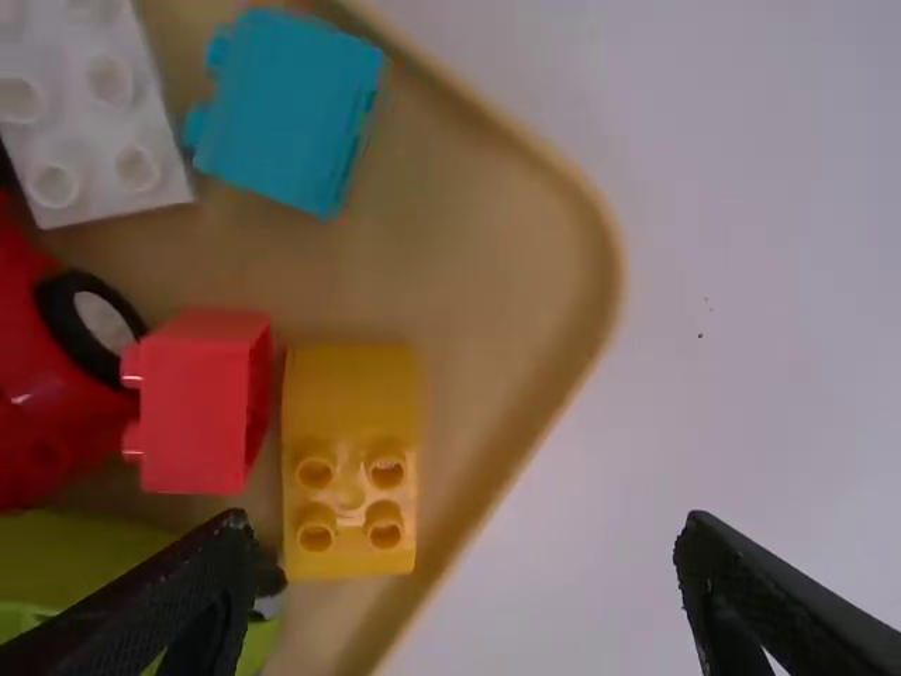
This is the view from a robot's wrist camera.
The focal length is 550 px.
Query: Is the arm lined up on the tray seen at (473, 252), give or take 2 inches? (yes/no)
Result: yes
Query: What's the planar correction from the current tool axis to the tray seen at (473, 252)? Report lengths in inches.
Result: To center the tray seen at (473, 252) on the tool axis, the gripper moves 0.1 inches to the right and 1.2 inches up.
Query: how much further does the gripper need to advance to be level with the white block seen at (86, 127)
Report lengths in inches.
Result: Approximately 2.0 inches.
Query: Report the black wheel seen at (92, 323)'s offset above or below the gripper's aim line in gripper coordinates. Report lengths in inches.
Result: The gripper's vertical error to the black wheel seen at (92, 323), expressed in its own frame, is 1.1 inches up.
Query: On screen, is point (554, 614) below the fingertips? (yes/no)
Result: Yes.
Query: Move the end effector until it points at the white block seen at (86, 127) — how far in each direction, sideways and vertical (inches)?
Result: 3.1 inches to the left and 2.5 inches up, roughly.
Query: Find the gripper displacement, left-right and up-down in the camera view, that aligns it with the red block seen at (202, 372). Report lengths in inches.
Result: Correction is 2.0 inches to the left and 0.8 inches up.
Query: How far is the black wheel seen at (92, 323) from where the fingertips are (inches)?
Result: approx 3.4 inches
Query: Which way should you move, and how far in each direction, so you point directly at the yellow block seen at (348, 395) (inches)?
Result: That's 1.1 inches to the left and 0.2 inches up.
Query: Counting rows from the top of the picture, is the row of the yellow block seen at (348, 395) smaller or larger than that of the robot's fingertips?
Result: The row number is smaller for the yellow block seen at (348, 395).
